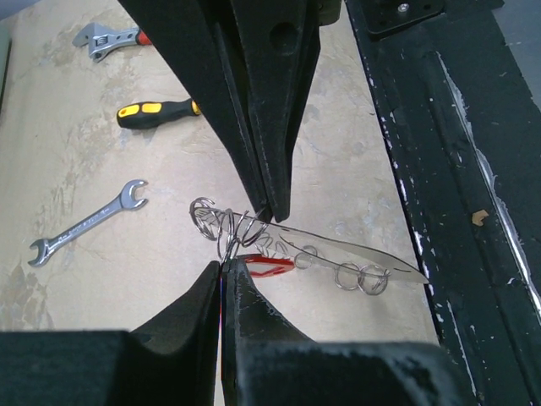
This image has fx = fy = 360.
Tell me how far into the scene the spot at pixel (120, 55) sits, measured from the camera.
Approx. 0.488 m.
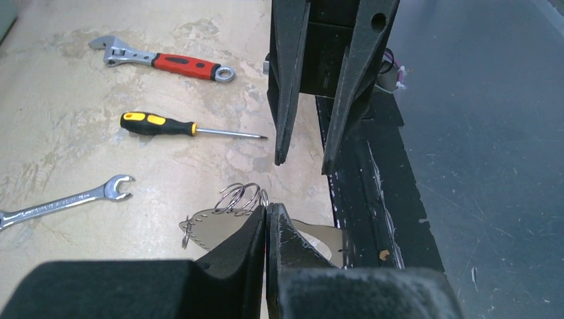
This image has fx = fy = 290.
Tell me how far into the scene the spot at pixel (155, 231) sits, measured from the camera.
Approx. 0.329 m.
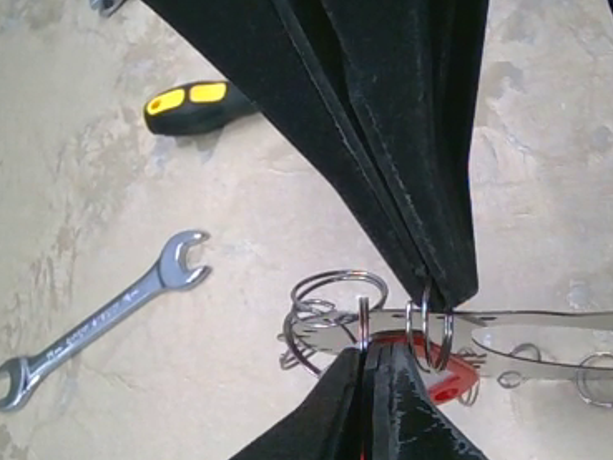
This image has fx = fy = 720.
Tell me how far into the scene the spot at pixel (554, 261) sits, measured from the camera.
Approx. 0.309 m.
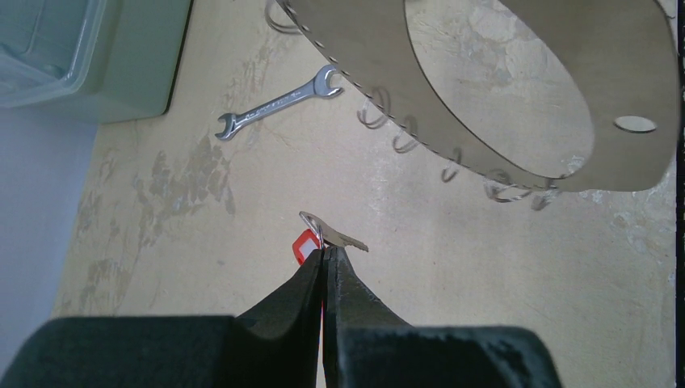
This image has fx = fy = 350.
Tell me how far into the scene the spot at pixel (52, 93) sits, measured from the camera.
Approx. 0.386 m.
